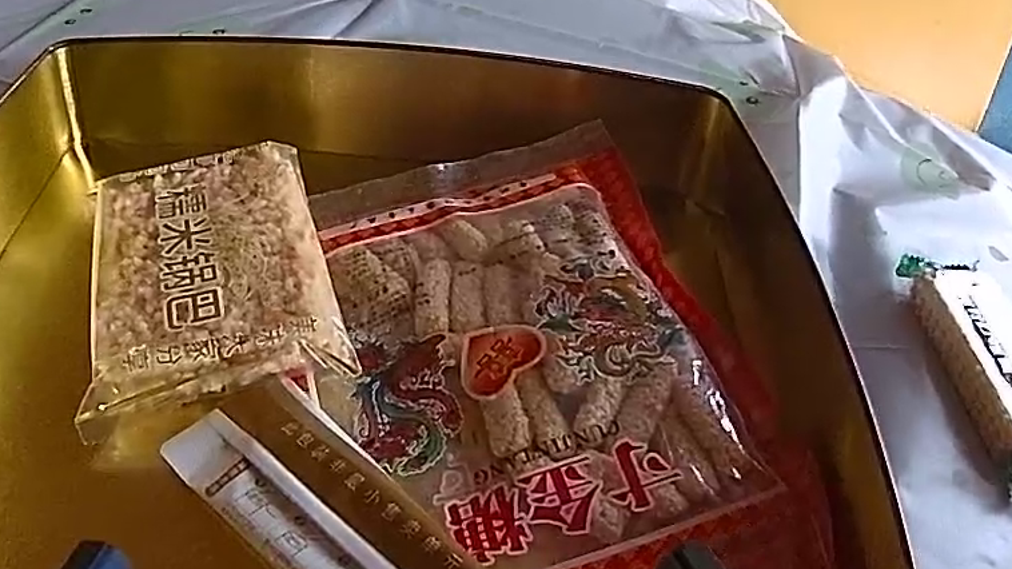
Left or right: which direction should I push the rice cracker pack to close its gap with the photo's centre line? Right
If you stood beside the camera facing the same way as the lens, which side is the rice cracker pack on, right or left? Left
